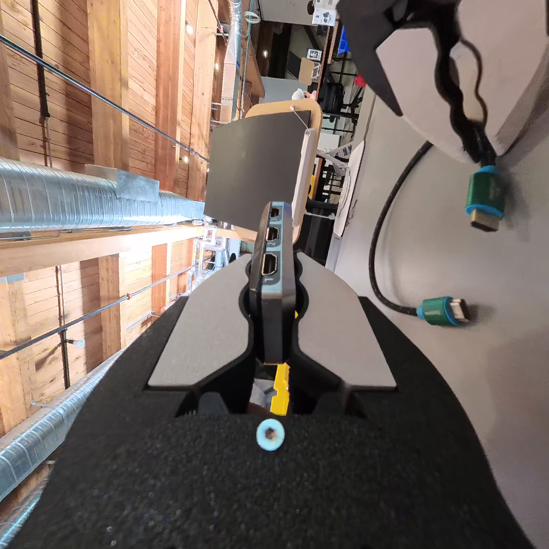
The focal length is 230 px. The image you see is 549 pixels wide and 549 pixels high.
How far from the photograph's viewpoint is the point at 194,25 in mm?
4365

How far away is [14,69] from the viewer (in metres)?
2.019

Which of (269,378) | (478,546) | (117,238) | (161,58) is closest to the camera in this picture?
(478,546)

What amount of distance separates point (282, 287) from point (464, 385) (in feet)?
0.452

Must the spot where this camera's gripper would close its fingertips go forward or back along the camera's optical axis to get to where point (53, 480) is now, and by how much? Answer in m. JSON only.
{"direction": "back", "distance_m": 0.097}

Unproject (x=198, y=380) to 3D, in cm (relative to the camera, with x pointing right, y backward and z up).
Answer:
(-2.1, -6.3, -2.9)

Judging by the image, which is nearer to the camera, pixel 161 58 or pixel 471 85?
pixel 471 85

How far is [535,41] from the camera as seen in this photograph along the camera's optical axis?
0.330 feet

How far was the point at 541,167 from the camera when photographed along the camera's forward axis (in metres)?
0.117

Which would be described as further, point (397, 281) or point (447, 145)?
point (397, 281)

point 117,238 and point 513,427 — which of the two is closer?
point 513,427

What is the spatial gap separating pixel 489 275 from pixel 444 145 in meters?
0.086

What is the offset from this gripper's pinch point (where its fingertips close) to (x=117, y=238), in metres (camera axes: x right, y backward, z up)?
(-1.886, -2.633, 0.430)

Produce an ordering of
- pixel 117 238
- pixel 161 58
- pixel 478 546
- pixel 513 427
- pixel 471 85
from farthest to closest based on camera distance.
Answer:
1. pixel 161 58
2. pixel 117 238
3. pixel 471 85
4. pixel 513 427
5. pixel 478 546

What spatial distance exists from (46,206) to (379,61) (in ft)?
7.665

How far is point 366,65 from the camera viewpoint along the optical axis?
142mm

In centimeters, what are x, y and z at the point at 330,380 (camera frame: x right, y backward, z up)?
(1.6, -6.4, -3.0)

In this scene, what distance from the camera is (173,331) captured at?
0.078m

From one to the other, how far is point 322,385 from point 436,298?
0.458 ft

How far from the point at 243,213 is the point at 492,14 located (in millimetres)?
598

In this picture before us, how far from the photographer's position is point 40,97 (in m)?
2.223

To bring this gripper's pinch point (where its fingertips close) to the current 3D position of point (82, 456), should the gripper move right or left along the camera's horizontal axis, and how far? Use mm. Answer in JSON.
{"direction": "left", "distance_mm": 40}

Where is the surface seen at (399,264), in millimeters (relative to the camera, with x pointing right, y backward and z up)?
(136, -250, 10)

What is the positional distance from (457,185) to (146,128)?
4.740 m

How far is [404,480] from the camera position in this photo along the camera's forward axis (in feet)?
0.140

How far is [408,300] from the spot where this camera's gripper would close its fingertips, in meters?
0.153

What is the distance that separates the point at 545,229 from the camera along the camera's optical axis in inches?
4.30
